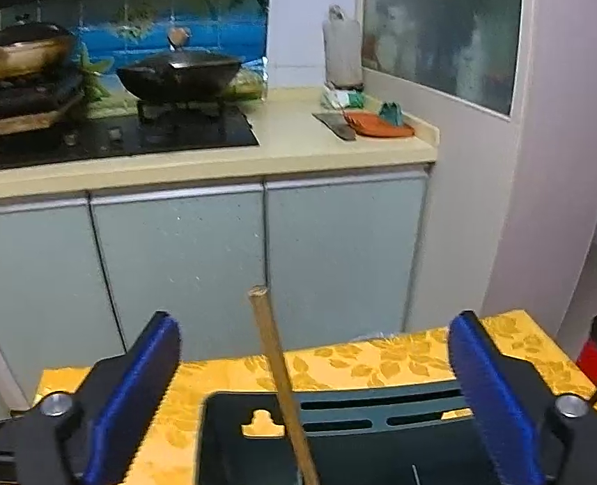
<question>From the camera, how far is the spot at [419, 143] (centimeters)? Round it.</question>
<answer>94 centimeters</answer>
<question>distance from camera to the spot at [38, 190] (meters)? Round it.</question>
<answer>0.75 meters</answer>
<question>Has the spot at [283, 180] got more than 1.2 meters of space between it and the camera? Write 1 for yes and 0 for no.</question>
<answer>0</answer>
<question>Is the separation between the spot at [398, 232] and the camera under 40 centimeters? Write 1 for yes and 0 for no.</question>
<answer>0</answer>
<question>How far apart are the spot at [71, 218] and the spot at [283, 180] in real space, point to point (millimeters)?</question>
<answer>454 millimeters</answer>
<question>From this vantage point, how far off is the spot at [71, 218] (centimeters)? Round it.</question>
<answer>80 centimeters</answer>
